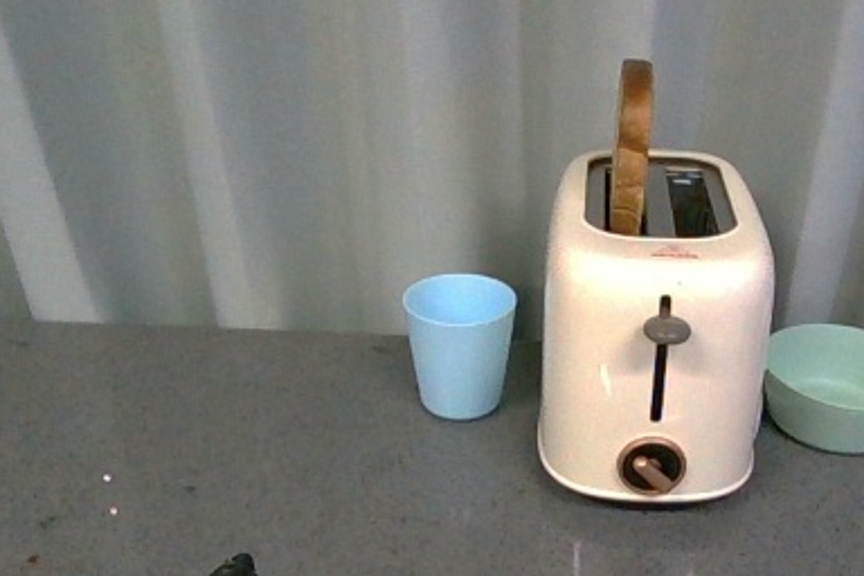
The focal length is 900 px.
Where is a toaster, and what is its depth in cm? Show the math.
Location: (658, 313)
Edge pixels: (545, 321), (768, 332)
Apparent size = √((768 − 545)² + (332 − 321)²) = 223 px
True size ≈ 12.5 cm
Distance from the camera = focal length × true size ÷ apparent size = 900 × 12.5 ÷ 223 = 50.4 cm
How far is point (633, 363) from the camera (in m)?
0.496
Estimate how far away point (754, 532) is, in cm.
54.9
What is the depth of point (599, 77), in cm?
63.2
